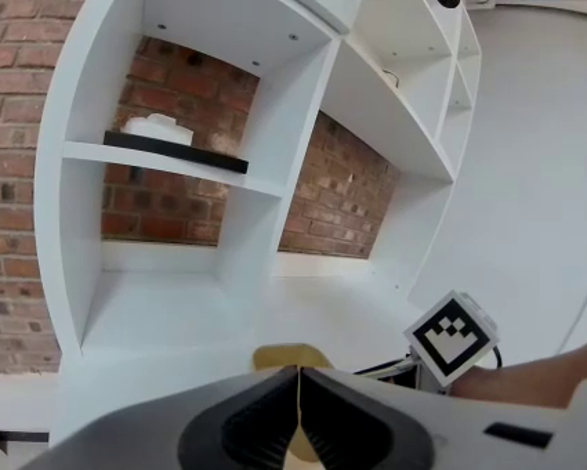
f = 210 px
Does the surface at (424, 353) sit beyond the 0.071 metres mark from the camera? yes
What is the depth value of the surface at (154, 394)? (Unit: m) About 0.175 metres from the camera.
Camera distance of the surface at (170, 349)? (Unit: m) 0.249 metres, roughly.
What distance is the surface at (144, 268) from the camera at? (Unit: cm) 40.6 centimetres, roughly.
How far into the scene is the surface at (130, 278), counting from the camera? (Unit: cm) I'd say 36.4 centimetres.
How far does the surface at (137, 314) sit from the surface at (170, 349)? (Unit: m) Somewhere around 0.096 metres.
